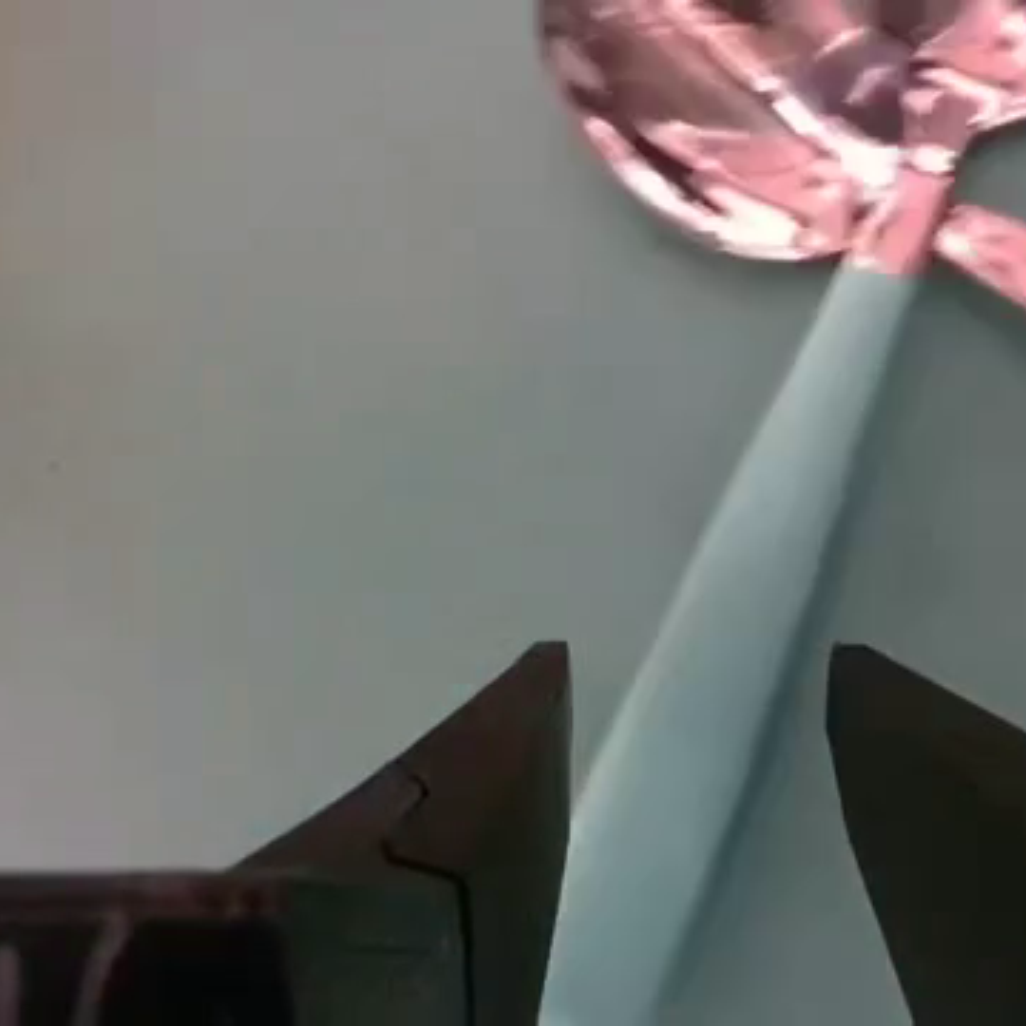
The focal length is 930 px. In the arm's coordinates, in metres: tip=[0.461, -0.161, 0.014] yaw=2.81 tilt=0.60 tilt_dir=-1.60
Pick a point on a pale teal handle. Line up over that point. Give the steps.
Pale teal handle: pixel (674, 768)
Where the gripper would land: (716, 686)
Offset right in the image ≈ -0.006 m
Offset up in the image ≈ -0.010 m
Image right, in the arm's axes = (cos(yaw), sin(yaw)) = (cos(2.81), sin(2.81)) = (-0.946, 0.326)
Image up, in the arm's axes = (-sin(yaw), cos(yaw)) = (-0.326, -0.946)
Move = offset right × image right + offset up × image up = -0.006 × (-0.946, 0.326) + (-0.010) × (-0.326, -0.946) = (0.009, 0.008) m
Target = tip + move = (0.461, -0.161) + (0.009, 0.008) = (0.470, -0.153) m
Length of the move = √(0.009² + 0.008²) = 0.012 m
Lined up before the move (within 0.02 m)? 0.012 < 0.02, so yes
